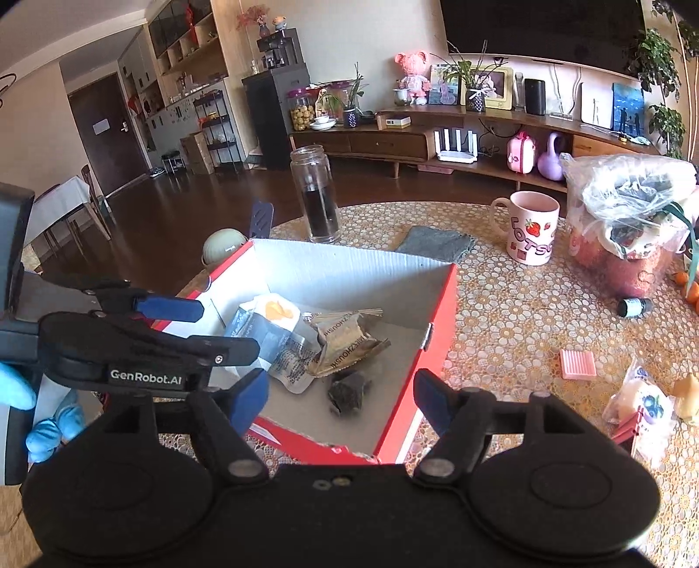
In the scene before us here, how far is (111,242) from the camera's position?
244.7 cm

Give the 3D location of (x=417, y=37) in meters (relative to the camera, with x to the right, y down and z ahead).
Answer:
(0.468, -1.630, 1.509)

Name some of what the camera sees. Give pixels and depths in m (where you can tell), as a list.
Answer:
- tissue pack [266, 323]: 0.369 m
- small wrapped pack [642, 400]
- dark crumpled scrap [349, 389]: 0.311 m
- red-edged cardboard box [441, 319]: 0.281 m
- silver snack wrapper [345, 345]: 0.340 m

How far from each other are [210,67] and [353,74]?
182.0 cm

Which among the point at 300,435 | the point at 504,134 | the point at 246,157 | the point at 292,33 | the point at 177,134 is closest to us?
the point at 300,435

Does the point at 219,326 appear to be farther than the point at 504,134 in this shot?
No

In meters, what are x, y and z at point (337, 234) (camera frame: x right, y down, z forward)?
(-0.011, -0.118, 0.592)

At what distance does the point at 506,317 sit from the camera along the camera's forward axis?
378mm

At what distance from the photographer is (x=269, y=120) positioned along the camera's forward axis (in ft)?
7.600

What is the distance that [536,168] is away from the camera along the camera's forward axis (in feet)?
4.762

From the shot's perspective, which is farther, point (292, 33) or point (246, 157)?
point (246, 157)

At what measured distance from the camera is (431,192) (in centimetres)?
177.1

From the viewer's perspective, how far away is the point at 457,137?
1683 mm

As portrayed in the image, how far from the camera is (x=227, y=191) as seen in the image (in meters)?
2.578

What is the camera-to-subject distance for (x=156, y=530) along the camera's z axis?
3.5cm

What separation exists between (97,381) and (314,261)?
315 mm

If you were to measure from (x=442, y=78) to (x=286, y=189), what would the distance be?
52.84 inches

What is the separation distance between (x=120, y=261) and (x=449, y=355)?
8.311ft
